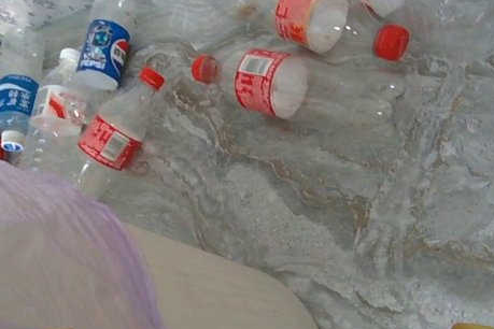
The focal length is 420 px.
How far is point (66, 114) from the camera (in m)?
0.572
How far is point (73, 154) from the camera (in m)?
0.597
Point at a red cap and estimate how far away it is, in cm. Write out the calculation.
Position in the image: (391, 43)
Edges: (377, 34), (406, 49)
Apparent span = √((406 - 377)² + (49 - 34)²) = 33 px
True span ≈ 2.9 cm
Distance = focal length × true span / apparent span = 420 × 2.9 / 33 = 36.9 cm
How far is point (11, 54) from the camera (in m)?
0.675
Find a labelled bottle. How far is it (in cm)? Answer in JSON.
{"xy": [17, 75], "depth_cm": 65.6}
